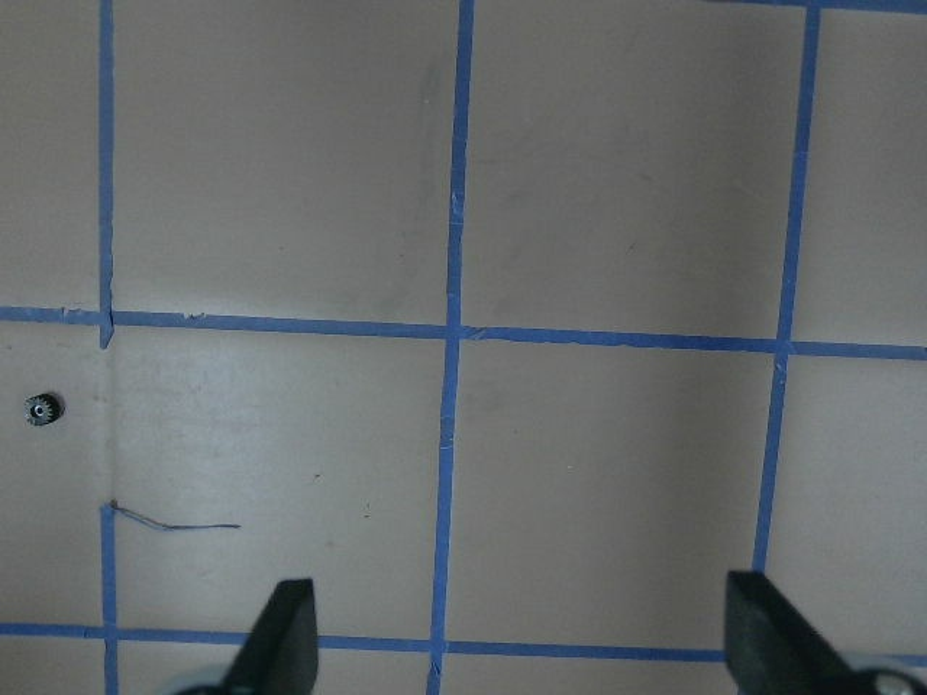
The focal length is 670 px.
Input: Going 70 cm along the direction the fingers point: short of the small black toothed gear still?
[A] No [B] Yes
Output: A
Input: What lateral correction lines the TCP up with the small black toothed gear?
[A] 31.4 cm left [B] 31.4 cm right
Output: A
